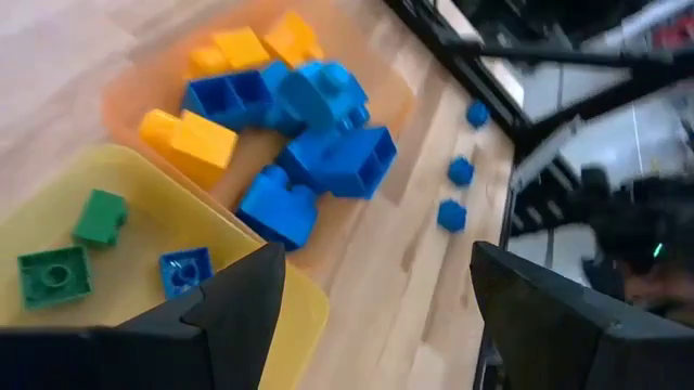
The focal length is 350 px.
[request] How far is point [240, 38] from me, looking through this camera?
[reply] 28.8 cm
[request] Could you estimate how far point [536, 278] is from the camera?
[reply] 7.9 cm
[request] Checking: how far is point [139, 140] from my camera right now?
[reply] 22.3 cm
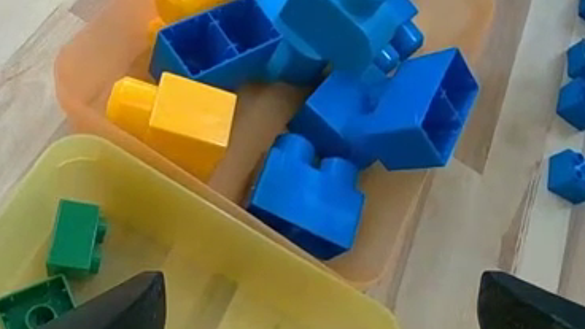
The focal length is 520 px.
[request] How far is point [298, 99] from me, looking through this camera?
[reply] 35.2 cm
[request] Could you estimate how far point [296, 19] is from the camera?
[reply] 32.5 cm
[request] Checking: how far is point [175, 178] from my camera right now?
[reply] 23.7 cm
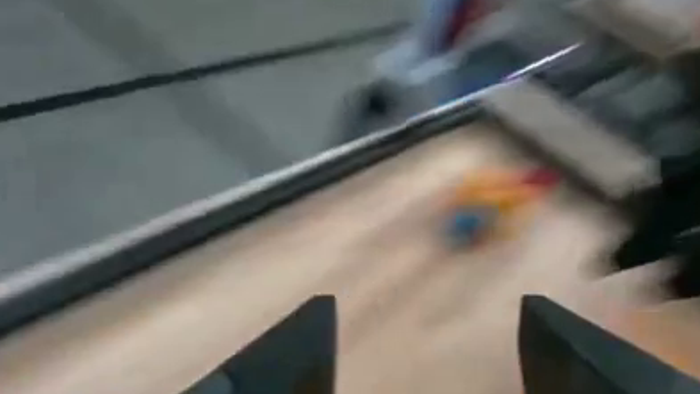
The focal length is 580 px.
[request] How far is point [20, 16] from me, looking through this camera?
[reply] 231.9 cm
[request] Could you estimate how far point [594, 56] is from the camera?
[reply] 173.4 cm
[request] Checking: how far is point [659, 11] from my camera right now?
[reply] 173.0 cm
